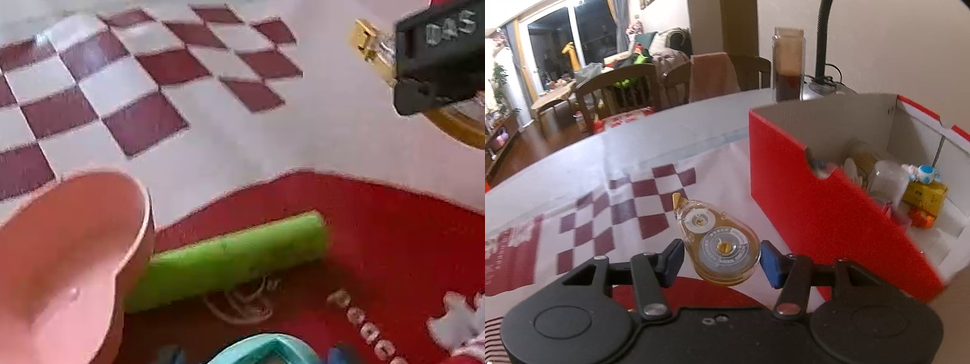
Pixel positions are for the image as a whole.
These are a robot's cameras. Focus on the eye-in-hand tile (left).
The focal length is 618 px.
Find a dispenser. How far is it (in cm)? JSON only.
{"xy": [481, 116], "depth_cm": 23.2}
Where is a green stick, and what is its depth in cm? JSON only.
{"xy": [229, 259], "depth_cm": 21.4}
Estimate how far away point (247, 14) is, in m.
0.39
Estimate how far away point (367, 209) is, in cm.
26.3
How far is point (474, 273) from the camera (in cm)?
24.6
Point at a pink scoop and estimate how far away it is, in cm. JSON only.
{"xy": [59, 272], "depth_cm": 20.3}
